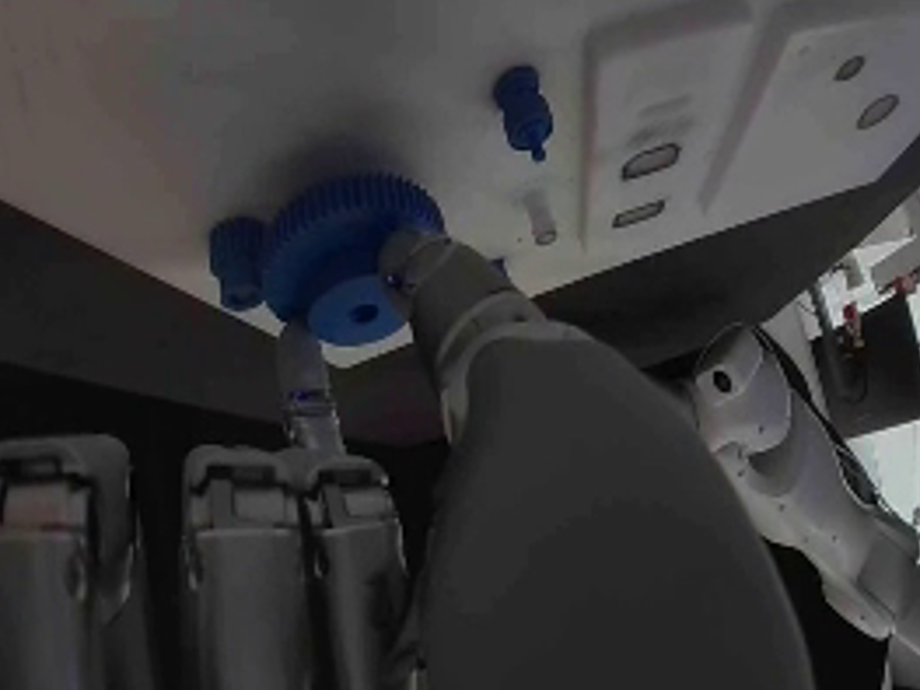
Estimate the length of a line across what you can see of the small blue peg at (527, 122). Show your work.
True size ≈ 2.3 cm
Opposite edges: (509, 68), (539, 157)
Apparent size = √((539 − 509)² + (157 − 68)²) = 94 px
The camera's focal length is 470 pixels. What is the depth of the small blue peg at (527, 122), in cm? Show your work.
Depth = focal length × true size ÷ apparent size = 470 × 2.3 ÷ 94 = 11.5 cm
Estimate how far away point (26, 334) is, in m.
0.169
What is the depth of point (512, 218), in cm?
19.5
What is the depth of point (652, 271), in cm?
29.7
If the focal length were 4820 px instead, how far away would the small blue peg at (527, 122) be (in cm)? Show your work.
Depth = focal length × true size ÷ apparent size = 4820 × 2.3 ÷ 94 = 117.9 cm
